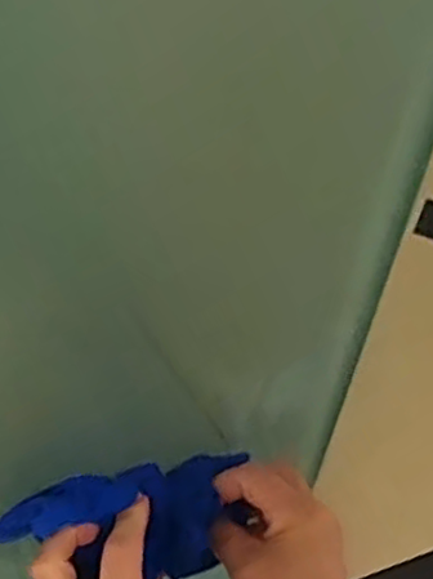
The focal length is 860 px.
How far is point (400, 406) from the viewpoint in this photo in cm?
149.6

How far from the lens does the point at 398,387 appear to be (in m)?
1.502

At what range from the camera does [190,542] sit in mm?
418

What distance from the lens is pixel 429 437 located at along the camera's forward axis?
1.477m

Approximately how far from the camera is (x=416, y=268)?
161.0cm

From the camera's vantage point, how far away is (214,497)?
434 mm

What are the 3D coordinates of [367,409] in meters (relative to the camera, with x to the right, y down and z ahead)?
(0.260, 0.210, 1.493)

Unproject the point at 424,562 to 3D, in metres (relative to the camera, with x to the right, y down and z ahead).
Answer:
(0.354, 0.464, 1.431)

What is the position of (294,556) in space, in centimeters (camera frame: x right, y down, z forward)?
(3.9, 13.1, 41.2)

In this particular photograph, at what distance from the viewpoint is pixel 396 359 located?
1.511 meters

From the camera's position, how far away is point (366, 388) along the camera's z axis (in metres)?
1.497

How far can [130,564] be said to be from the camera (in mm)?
395
